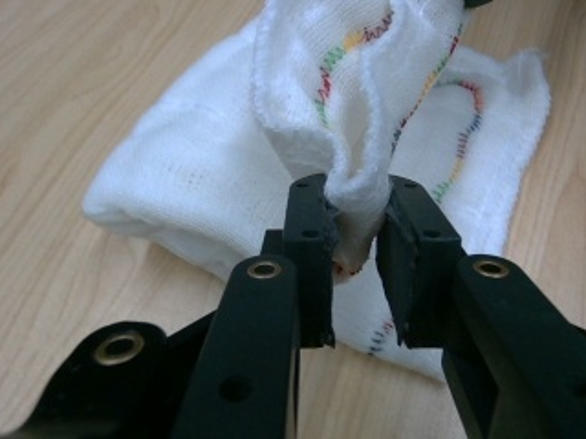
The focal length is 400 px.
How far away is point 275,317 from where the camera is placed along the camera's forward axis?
0.063 metres

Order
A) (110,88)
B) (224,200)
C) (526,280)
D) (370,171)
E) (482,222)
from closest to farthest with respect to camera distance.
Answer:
(526,280) < (370,171) < (224,200) < (482,222) < (110,88)

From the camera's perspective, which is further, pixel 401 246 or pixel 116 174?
pixel 116 174

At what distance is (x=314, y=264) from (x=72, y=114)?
0.176m

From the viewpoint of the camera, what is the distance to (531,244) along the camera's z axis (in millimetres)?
143

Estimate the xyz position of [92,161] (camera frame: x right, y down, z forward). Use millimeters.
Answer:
(-89, -26, 184)

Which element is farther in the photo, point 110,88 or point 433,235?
point 110,88

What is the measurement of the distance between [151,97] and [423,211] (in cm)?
16.3

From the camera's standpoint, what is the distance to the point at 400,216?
0.085m

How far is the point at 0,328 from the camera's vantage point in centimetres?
15.1

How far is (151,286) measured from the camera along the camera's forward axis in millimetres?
152

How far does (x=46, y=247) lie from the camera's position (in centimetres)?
16.5

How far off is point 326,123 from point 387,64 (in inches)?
0.91

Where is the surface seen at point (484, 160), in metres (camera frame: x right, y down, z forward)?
(0.080, -0.025, 0.160)

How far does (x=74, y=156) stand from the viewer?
18.7cm

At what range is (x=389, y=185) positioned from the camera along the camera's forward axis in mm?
95

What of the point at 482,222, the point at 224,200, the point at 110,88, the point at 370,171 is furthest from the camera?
the point at 110,88

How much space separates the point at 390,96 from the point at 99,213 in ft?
0.337

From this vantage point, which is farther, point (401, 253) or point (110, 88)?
point (110, 88)

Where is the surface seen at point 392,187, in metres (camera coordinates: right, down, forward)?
(0.025, -0.008, 0.096)

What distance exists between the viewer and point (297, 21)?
0.095 m

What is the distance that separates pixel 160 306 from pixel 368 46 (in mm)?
112

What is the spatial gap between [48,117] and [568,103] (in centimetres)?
24.7

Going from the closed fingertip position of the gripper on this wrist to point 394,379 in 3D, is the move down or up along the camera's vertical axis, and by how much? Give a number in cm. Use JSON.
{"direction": "down", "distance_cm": 4.6}

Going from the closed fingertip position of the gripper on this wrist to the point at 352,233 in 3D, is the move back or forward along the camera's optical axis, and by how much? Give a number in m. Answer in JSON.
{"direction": "back", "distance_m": 0.017}

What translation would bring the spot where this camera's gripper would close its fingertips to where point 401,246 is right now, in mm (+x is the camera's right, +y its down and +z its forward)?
(3, -1, -30)

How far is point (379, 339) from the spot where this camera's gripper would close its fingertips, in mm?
37
